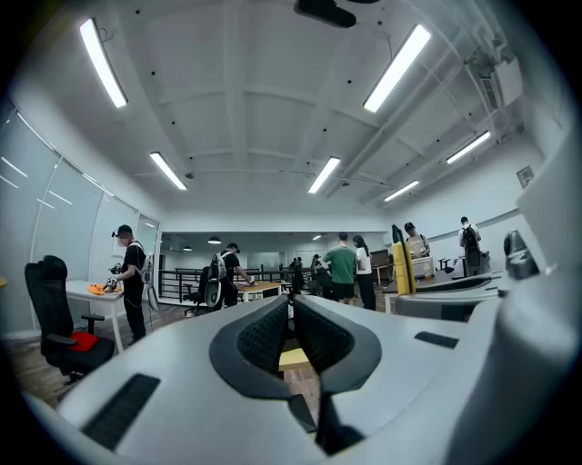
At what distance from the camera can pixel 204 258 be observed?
4.773 m

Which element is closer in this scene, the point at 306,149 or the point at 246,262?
the point at 306,149

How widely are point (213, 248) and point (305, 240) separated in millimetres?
3644

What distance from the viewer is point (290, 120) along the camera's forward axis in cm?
219.4

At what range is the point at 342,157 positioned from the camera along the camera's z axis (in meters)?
3.059

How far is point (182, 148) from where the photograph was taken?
2.334m

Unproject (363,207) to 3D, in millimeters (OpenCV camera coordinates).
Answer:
(2789, -919, 4926)

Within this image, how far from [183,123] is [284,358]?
3.539 m

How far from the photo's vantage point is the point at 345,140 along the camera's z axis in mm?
2567

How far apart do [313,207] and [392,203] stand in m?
3.438

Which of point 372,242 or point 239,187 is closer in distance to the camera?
point 239,187

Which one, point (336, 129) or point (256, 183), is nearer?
point (336, 129)

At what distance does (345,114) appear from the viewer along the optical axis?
6.503ft

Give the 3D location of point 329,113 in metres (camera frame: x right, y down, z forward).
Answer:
(0.679, -2.071, 1.944)

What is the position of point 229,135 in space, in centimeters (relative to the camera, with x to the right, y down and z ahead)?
(-125.9, -196.7, 236.0)

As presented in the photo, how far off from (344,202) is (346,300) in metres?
3.603

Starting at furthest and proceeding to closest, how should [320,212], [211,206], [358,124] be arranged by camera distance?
[320,212] > [211,206] > [358,124]

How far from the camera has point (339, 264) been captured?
2.235 m

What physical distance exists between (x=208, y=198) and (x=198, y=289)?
256.5 cm

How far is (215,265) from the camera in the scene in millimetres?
2091

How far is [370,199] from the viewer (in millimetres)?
4567

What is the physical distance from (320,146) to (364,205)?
10.591 ft

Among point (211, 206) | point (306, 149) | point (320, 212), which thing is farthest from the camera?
point (320, 212)
